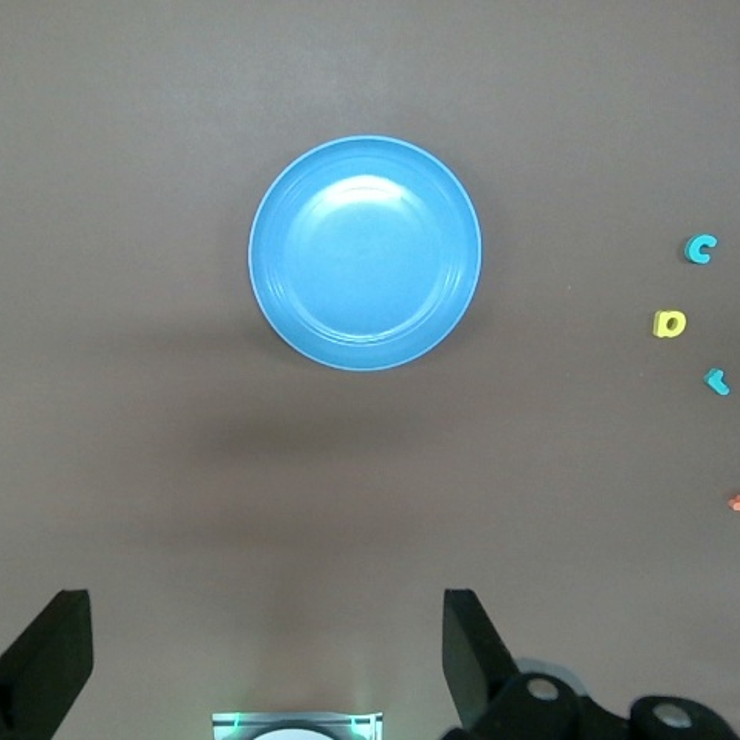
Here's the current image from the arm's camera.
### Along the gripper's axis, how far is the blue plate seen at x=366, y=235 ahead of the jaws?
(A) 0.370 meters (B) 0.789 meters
(A)

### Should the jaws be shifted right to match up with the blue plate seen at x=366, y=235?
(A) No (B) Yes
(B)

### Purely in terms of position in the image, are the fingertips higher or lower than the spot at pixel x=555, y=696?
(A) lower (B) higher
(B)

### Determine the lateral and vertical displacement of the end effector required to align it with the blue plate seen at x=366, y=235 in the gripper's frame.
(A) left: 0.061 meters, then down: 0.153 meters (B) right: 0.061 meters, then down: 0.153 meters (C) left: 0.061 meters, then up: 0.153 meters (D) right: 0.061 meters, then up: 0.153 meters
(D)

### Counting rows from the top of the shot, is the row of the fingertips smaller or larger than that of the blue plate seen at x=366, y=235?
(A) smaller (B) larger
(B)

